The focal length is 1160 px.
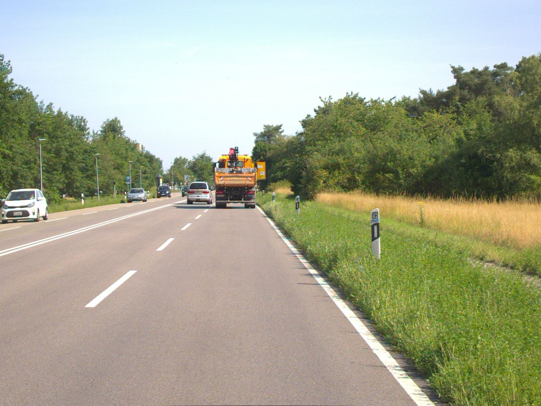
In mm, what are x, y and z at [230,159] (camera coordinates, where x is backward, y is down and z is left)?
(-75374, -2818, 2585)

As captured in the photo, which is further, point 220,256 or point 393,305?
point 220,256

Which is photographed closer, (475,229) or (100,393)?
(100,393)

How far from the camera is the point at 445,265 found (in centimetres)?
1687

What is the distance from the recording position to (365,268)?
635 inches

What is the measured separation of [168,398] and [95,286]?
9.07 metres

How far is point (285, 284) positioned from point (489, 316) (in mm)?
6891

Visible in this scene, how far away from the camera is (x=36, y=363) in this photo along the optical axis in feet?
32.5

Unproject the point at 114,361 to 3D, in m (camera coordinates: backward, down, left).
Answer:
(-10.10, 1.37, 1.36)

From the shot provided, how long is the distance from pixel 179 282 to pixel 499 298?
7035 millimetres

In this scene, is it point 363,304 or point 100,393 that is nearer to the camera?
point 100,393

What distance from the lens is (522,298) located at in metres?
12.7

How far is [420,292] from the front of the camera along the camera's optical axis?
13.7m

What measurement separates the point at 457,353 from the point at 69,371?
3.15m

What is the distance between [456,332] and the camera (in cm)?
923

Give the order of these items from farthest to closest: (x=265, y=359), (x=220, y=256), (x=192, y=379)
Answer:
(x=220, y=256), (x=265, y=359), (x=192, y=379)

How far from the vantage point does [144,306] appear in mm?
14488

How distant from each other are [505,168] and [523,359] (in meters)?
73.2

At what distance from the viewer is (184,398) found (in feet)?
27.5

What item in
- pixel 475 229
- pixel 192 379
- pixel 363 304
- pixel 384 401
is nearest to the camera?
pixel 384 401

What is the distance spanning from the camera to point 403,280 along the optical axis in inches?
554

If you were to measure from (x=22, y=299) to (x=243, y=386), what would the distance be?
7032 millimetres

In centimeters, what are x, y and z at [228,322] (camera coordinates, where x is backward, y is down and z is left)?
(-1293, 133, 47)
